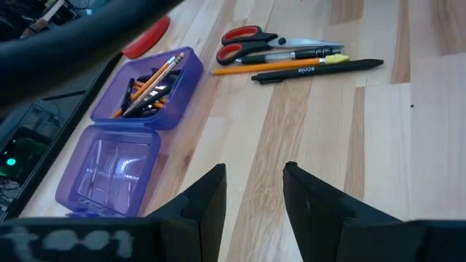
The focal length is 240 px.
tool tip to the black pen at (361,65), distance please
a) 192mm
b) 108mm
a
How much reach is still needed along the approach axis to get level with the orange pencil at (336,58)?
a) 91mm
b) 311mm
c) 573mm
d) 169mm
d
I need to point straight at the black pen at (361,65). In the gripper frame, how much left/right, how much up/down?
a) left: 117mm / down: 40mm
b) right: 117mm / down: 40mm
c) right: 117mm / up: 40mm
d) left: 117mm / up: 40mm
c
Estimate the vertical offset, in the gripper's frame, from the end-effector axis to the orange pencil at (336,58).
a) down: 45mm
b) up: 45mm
b
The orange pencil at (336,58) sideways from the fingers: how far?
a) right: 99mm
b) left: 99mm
a
